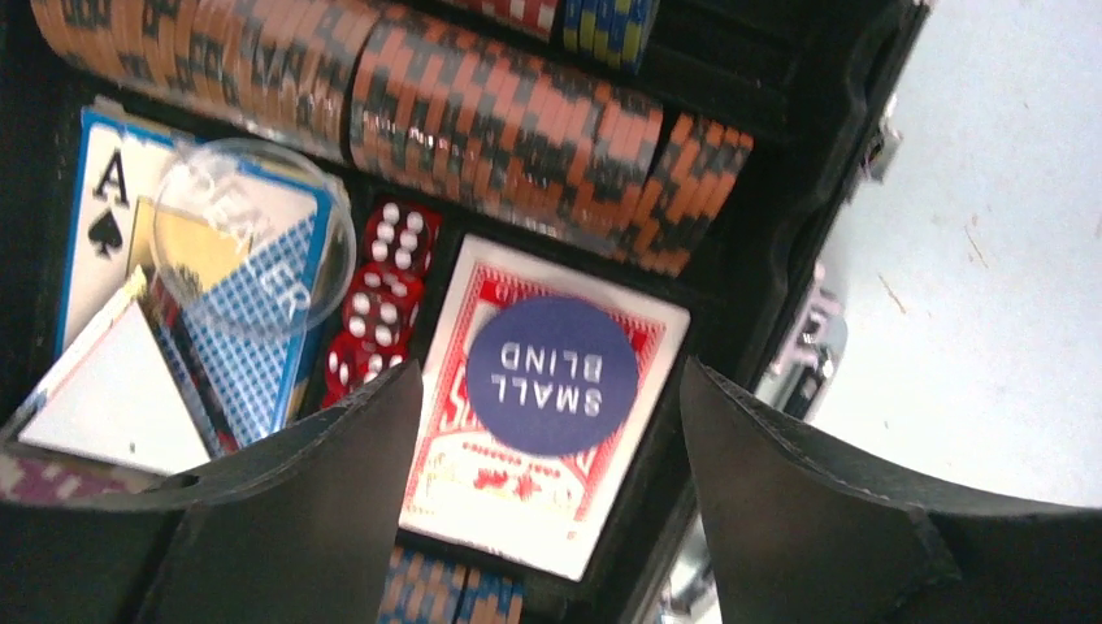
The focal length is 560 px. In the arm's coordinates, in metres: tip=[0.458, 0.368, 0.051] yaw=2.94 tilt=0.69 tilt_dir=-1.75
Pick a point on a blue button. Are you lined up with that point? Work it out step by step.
Blue button: pixel (552, 367)
Spot straight below the gripper: (550, 371)
Error right in the image: about 0.001 m
Error up in the image: about 0.001 m
Image right, in the arm's axes = (cos(yaw), sin(yaw)) = (cos(2.94), sin(2.94)) = (-0.980, 0.200)
Image up, in the arm's axes = (-sin(yaw), cos(yaw)) = (-0.200, -0.980)
Move = error right * image right + error up * image up = 0.001 * (-0.980, 0.200) + 0.001 * (-0.200, -0.980) = (-0.001, -0.001) m
Target = tip + move = (0.458, 0.368) + (-0.001, -0.001) = (0.457, 0.367) m
Length of the move = sqrt((-0.001)^2 + (-0.001)^2) = 0.001 m
Lined up (within 0.02 m)? 0.001 < 0.02, so yes
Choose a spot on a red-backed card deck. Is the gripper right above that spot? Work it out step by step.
Red-backed card deck: pixel (503, 501)
Spot straight below the gripper: (550, 371)
Error right in the image: about -0.014 m
Error up in the image: about -0.042 m
Image right, in the arm's axes = (cos(yaw), sin(yaw)) = (cos(2.94), sin(2.94)) = (-0.980, 0.200)
Image up, in the arm's axes = (-sin(yaw), cos(yaw)) = (-0.200, -0.980)
Move = error right * image right + error up * image up = -0.014 * (-0.980, 0.200) + (-0.042) * (-0.200, -0.980) = (0.022, 0.038) m
Target = tip + move = (0.458, 0.368) + (0.022, 0.038) = (0.480, 0.406) m
Length of the move = sqrt(0.022^2 + 0.038^2) = 0.044 m
Lined up (within 0.02 m)? 0.044 >= 0.02, so no
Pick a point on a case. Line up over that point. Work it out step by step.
Case: pixel (786, 68)
Spot straight below the gripper: (550, 371)
Error right in the image: about 0.060 m
Error up in the image: about 0.079 m
Image right, in the arm's axes = (cos(yaw), sin(yaw)) = (cos(2.94), sin(2.94)) = (-0.980, 0.200)
Image up, in the arm's axes = (-sin(yaw), cos(yaw)) = (-0.200, -0.980)
Move = error right * image right + error up * image up = 0.060 * (-0.980, 0.200) + 0.079 * (-0.200, -0.980) = (-0.075, -0.065) m
Target = tip + move = (0.458, 0.368) + (-0.075, -0.065) = (0.383, 0.303) m
Length of the move = sqrt((-0.075)^2 + (-0.065)^2) = 0.099 m
Lined up to begin with (within 0.02 m)? 0.099 >= 0.02, so no
